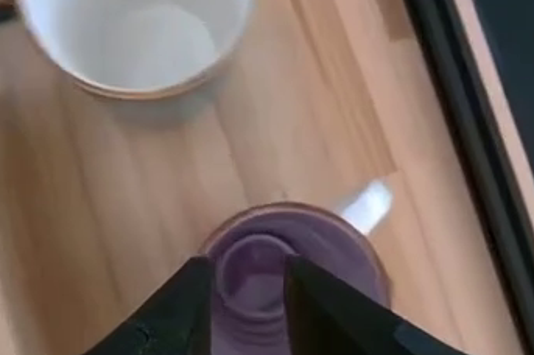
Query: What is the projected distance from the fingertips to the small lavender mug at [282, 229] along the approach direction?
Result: About 10.3 centimetres, forward only.
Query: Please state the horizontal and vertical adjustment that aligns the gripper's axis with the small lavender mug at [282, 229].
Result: Go 2.4 centimetres to the right and 3.9 centimetres down.
